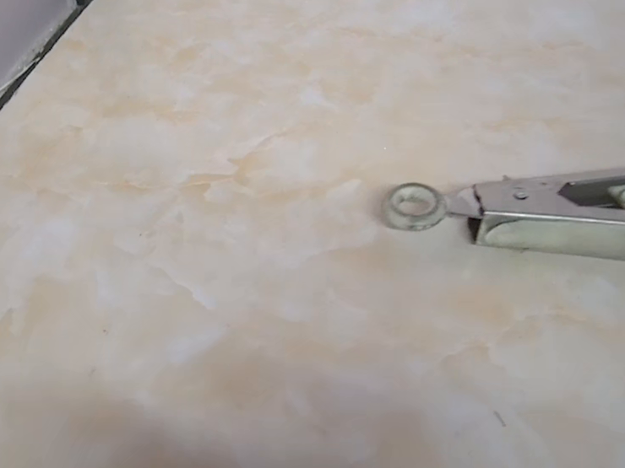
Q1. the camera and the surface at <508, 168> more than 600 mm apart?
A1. nope

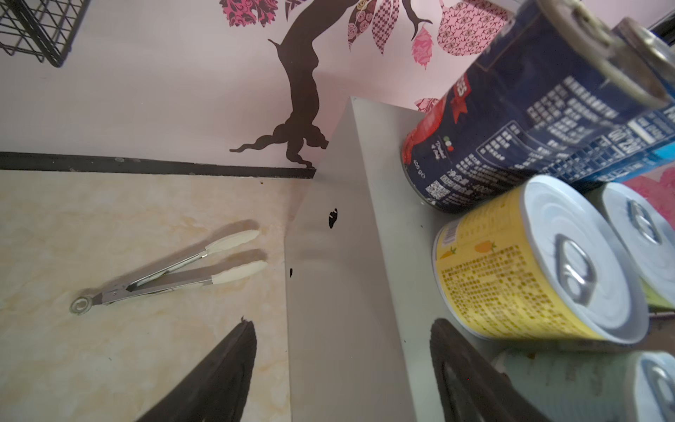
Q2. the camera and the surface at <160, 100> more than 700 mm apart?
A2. nope

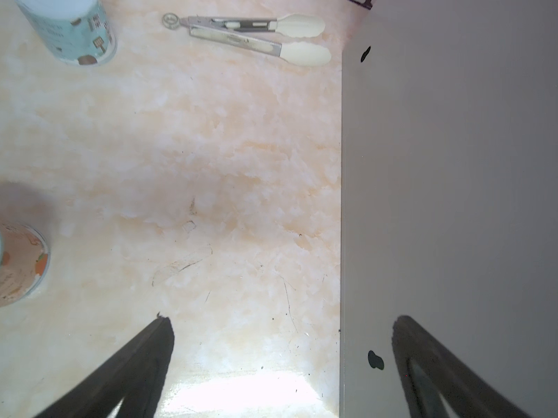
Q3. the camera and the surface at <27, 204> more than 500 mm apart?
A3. nope

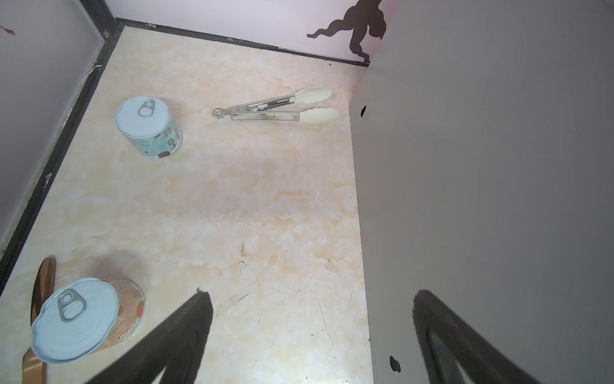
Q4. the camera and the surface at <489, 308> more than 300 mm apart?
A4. nope

